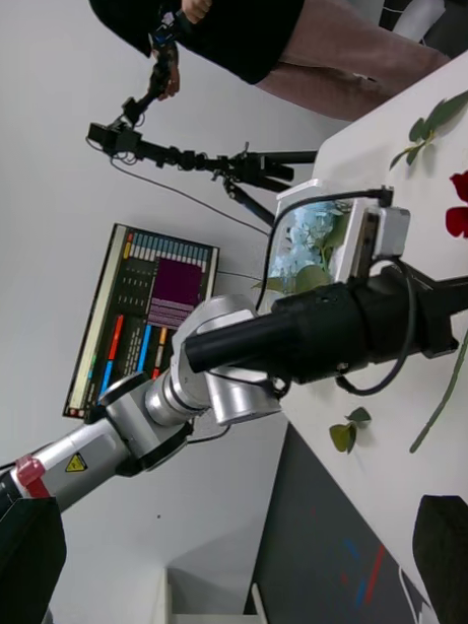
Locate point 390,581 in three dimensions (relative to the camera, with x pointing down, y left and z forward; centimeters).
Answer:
(109.1, -63.0, 160.0)

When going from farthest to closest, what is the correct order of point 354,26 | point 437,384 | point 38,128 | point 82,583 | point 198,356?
1. point 82,583
2. point 38,128
3. point 354,26
4. point 437,384
5. point 198,356

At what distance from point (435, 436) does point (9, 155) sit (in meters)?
2.569

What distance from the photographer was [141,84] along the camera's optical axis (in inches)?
92.61

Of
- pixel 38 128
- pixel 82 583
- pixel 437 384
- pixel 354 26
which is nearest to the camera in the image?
pixel 437 384

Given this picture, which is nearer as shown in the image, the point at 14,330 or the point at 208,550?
the point at 14,330

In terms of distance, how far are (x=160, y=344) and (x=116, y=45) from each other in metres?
1.770

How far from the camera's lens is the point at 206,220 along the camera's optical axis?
2517mm

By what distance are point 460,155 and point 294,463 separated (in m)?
2.424

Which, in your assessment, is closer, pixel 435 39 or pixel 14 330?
pixel 435 39

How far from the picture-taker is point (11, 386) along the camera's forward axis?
237.6 cm

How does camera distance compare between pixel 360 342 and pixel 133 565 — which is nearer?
pixel 360 342

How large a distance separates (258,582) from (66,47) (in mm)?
3748

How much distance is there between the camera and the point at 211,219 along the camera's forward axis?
2.520m

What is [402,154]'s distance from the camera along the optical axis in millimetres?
670

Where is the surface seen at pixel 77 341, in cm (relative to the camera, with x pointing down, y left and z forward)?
(18.2, 96.3, 244.1)

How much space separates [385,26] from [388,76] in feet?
5.210

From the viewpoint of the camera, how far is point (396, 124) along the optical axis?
29.23 inches

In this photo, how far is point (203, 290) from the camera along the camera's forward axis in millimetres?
2378

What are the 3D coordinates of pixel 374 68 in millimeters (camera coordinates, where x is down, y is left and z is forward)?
(-779, -447, 1266)

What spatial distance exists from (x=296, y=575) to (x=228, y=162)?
7.746 ft

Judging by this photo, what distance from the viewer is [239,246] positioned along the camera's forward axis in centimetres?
255.5

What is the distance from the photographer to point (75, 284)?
7.912ft
